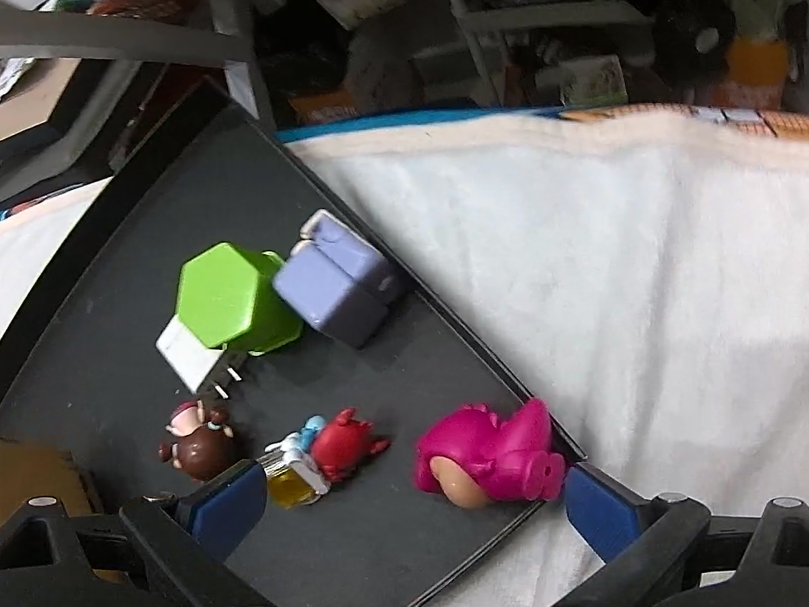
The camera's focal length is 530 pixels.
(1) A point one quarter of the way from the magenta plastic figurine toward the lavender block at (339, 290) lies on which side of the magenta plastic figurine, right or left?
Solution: left
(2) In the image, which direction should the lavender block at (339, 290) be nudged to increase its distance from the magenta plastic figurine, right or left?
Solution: left
